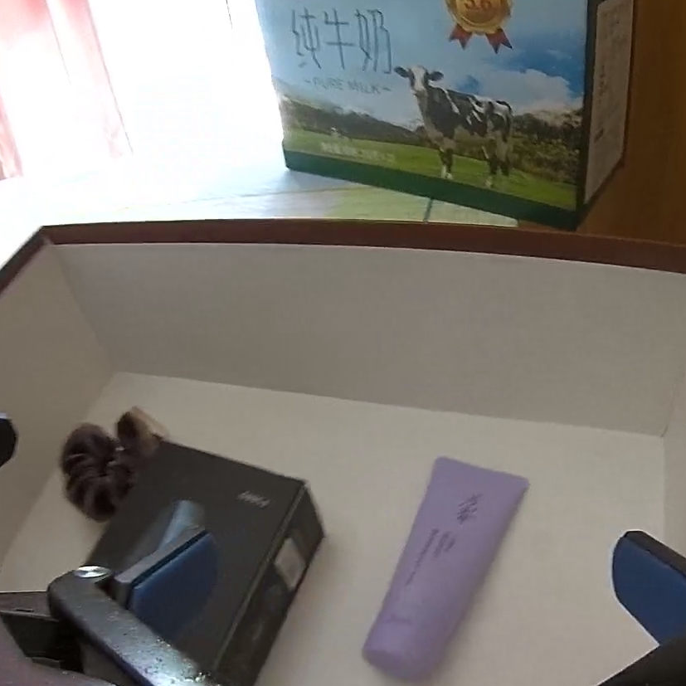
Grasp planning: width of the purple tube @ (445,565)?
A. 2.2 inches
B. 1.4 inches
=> B.
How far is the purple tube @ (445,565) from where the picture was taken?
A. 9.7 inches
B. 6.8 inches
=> A.
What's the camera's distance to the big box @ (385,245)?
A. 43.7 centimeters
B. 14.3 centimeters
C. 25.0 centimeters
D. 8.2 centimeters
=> C.
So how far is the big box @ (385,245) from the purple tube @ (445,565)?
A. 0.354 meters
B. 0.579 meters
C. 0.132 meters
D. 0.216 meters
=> C.
